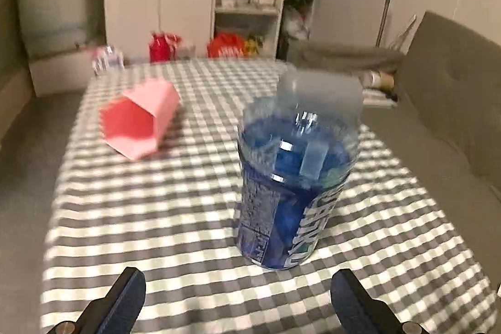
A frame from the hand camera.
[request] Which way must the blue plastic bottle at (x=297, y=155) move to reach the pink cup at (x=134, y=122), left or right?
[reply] left
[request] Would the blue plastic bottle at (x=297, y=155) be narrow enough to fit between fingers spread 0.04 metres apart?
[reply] no
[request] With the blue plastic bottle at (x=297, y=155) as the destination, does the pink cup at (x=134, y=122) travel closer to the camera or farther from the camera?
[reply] closer
